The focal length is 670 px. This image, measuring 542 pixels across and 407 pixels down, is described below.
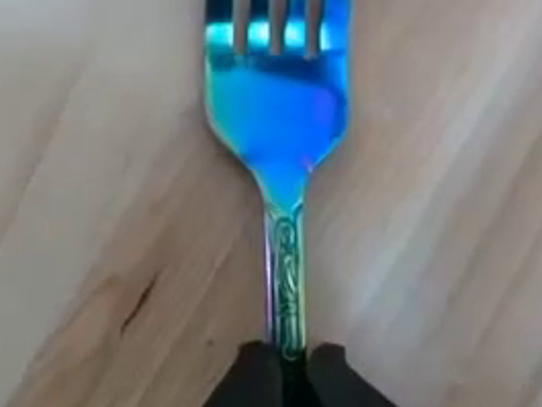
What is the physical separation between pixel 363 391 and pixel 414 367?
1.12 inches

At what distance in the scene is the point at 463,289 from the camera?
0.113 meters

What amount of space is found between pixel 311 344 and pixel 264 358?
1.5cm

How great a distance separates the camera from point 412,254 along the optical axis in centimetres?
11.3

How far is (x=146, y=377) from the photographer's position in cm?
10.5

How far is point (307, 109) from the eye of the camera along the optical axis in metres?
0.106

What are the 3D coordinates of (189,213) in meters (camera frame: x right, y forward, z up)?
(-0.014, 0.108, -0.002)

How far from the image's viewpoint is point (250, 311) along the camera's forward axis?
0.354ft

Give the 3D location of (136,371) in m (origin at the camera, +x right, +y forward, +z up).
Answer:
(-0.022, 0.104, -0.027)

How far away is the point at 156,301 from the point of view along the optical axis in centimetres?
10.6

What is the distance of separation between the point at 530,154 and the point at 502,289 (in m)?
0.024

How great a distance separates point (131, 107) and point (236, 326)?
40 mm

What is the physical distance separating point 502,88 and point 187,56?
0.054 metres

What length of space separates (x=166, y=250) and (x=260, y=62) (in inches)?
1.31

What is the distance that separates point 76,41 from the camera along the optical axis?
0.109 metres

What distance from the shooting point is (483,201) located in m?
0.115

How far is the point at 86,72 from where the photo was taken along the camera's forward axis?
0.357 feet

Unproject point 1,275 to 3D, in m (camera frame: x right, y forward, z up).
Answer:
(-0.043, 0.103, -0.011)
